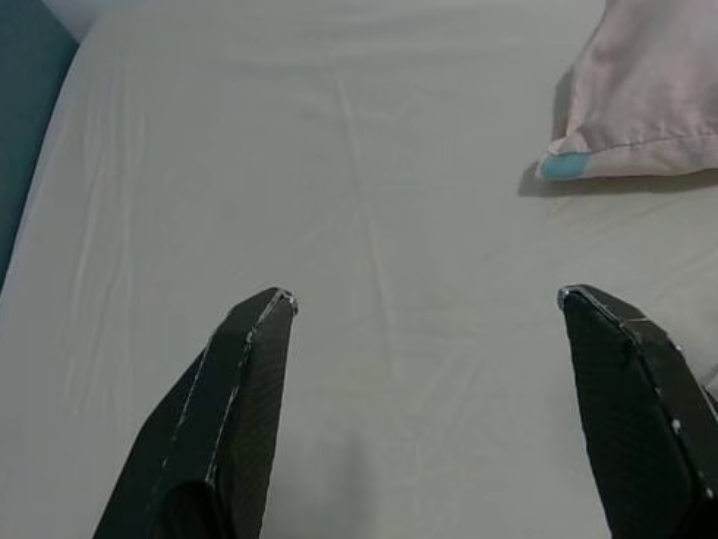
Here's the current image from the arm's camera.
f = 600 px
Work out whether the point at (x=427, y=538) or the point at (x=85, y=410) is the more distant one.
the point at (x=85, y=410)
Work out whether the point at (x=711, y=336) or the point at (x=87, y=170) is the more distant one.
the point at (x=87, y=170)
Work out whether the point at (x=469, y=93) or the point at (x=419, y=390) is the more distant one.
the point at (x=469, y=93)
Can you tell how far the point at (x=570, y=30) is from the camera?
50.0 centimeters
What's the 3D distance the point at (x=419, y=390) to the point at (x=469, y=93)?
26.4 centimeters
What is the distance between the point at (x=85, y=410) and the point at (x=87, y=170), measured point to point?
27.6 centimeters
